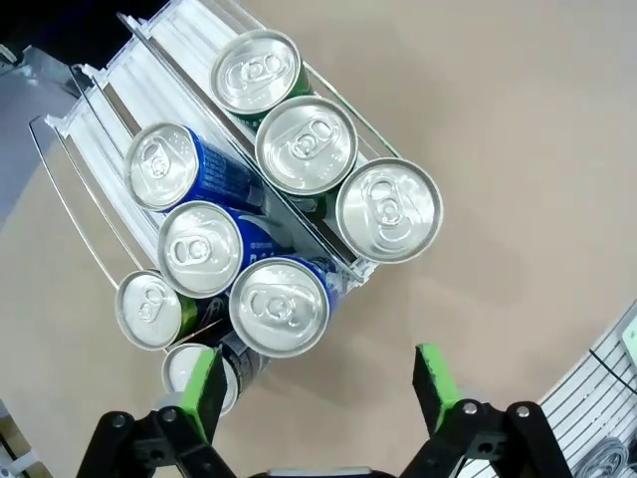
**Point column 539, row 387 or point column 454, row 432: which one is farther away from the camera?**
point column 539, row 387

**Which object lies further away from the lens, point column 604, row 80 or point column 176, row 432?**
point column 604, row 80

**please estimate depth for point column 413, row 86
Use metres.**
0.306

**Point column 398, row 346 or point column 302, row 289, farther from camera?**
point column 398, row 346

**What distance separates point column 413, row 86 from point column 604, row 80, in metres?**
0.235

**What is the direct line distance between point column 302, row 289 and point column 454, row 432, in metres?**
0.104

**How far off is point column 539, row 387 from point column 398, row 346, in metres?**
0.162

